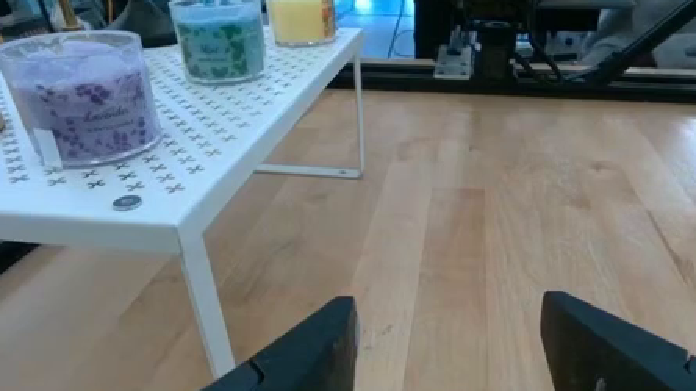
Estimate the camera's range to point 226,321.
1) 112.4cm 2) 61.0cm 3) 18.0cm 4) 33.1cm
4

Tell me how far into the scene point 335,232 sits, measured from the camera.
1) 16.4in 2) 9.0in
1

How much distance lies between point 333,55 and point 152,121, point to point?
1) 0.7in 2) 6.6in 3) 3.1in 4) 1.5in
2

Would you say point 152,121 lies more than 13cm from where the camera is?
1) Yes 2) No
1

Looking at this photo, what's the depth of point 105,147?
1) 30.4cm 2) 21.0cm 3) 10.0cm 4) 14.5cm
2

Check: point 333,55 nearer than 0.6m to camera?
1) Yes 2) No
1

